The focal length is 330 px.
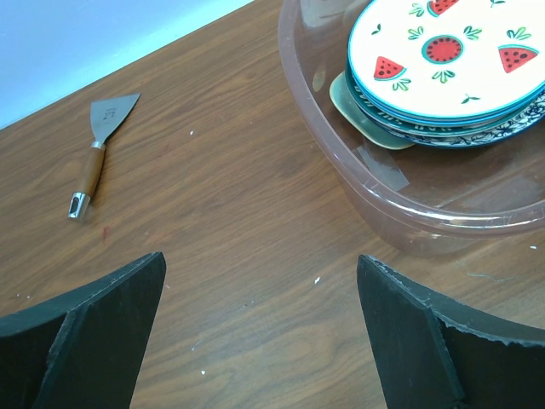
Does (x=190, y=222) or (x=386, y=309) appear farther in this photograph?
(x=190, y=222)

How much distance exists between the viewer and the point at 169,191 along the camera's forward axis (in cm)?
43.8

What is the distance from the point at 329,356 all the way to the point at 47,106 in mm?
599

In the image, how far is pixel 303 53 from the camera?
30.2 cm

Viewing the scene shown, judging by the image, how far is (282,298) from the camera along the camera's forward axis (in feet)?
1.152

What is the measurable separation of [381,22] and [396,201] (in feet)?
0.917

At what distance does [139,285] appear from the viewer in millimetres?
120

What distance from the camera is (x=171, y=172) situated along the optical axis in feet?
1.476

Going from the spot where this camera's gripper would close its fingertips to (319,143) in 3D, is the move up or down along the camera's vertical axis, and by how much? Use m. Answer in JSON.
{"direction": "up", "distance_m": 0.070}

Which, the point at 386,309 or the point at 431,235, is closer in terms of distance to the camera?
the point at 386,309

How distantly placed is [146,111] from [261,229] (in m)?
0.281

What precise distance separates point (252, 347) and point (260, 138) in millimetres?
256

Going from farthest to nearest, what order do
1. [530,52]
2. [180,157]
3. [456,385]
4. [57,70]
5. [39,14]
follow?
[57,70] → [39,14] → [180,157] → [530,52] → [456,385]

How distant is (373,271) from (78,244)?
433 millimetres

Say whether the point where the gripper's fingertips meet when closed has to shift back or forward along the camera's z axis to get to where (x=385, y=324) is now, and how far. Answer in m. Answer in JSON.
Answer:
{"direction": "back", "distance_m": 0.038}

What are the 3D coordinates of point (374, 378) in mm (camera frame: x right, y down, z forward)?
(89, 158, 304)

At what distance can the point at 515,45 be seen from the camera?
0.325m

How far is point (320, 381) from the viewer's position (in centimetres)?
31.2

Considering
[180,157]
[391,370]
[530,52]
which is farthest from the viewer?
[180,157]

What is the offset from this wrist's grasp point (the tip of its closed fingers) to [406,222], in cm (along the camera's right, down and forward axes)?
(8.8, -1.5, 5.7)

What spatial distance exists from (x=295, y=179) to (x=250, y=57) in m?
0.229

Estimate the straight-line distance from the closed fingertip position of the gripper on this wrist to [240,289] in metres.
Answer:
0.229

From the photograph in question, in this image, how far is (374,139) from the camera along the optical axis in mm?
370

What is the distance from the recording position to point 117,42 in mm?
555

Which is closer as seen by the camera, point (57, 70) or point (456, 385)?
point (456, 385)

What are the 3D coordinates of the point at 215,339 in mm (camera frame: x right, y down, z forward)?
(-65, 139, 349)

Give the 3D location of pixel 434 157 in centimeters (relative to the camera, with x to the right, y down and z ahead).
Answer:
(17.8, -5.7, 37.4)
